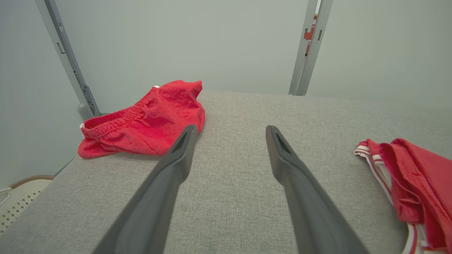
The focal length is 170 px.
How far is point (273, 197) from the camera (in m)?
0.203
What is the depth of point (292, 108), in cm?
37.7
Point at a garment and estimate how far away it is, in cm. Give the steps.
Position in the image: (140, 129)
Edge pixels: (84, 157), (197, 101)
Size in pixels = sqrt((197 - 84)^2 + (157 - 101)^2) = 126 px
Actual size ≈ 19.6 cm
Depth = focal length * actual size / size in pixels = 170 * 19.6 / 126 = 26.4 cm
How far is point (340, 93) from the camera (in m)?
0.732
